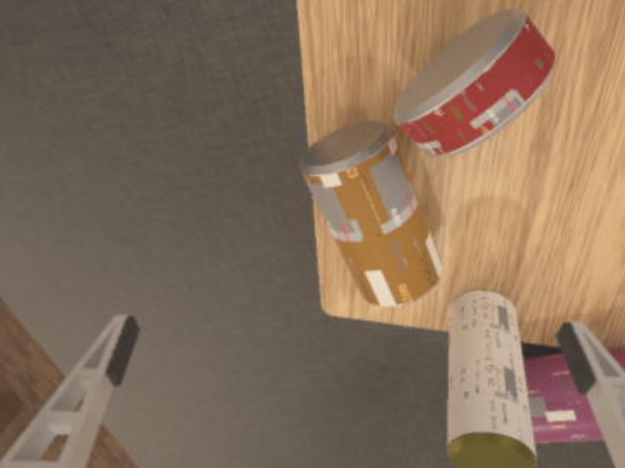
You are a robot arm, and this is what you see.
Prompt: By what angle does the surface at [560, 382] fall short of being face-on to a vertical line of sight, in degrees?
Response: 73°

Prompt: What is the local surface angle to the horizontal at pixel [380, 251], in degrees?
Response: 11°

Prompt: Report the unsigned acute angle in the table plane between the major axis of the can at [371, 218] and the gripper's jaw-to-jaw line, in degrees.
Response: 66°

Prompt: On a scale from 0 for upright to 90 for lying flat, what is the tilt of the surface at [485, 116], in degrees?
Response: 83°

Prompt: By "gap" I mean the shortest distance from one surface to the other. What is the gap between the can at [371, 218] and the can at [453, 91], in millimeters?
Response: 14 mm

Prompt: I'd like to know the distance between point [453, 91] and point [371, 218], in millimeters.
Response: 103 mm

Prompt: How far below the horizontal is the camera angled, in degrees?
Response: 50°

